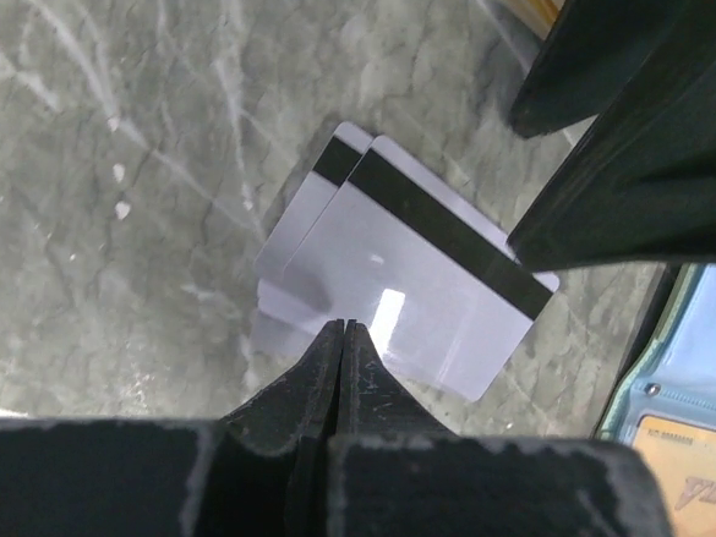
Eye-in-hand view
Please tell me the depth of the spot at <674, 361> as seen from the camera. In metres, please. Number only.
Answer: 0.205
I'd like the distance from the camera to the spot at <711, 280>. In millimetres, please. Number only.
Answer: 200
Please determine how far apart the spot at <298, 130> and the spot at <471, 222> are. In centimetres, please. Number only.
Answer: 6.3
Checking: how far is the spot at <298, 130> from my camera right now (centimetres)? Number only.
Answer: 16.1
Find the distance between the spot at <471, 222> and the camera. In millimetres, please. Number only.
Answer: 175
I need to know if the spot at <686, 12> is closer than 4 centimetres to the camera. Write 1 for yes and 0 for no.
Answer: 0
